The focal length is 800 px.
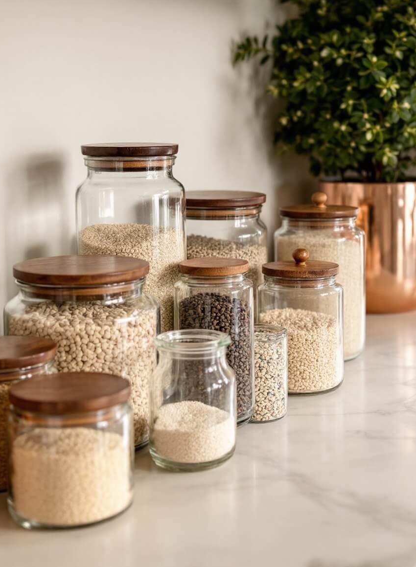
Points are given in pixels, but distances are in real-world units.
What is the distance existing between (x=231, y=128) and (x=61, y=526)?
3.23ft

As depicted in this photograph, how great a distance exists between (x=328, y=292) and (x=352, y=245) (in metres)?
0.20

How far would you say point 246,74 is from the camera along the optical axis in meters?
1.60

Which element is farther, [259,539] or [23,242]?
[23,242]

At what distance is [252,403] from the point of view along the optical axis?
1.03 metres

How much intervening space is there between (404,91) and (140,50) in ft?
1.71

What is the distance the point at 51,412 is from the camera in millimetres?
726

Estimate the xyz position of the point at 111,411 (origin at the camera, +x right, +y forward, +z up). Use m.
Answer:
(-0.09, 0.76, -0.12)

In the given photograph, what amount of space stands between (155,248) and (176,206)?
0.26 ft

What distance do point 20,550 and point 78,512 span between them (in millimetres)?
60

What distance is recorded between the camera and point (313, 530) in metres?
0.75

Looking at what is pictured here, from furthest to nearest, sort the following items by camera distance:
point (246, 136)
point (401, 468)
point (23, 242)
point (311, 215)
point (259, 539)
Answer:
point (246, 136) > point (311, 215) > point (23, 242) > point (401, 468) > point (259, 539)

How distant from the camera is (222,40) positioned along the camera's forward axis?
4.98 feet

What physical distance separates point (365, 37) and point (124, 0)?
492mm

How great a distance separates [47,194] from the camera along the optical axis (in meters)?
1.14

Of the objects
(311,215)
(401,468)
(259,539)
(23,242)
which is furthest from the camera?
(311,215)

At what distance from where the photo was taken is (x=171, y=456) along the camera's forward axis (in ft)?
2.92

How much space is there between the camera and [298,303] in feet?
3.90

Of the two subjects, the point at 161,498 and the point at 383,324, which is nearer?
the point at 161,498

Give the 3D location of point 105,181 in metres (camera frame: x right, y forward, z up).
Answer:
(-0.14, 1.09, 0.14)

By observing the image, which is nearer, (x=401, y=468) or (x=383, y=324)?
(x=401, y=468)

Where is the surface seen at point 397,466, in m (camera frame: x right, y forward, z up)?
(0.21, 0.90, -0.20)

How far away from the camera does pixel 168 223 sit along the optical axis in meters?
1.10
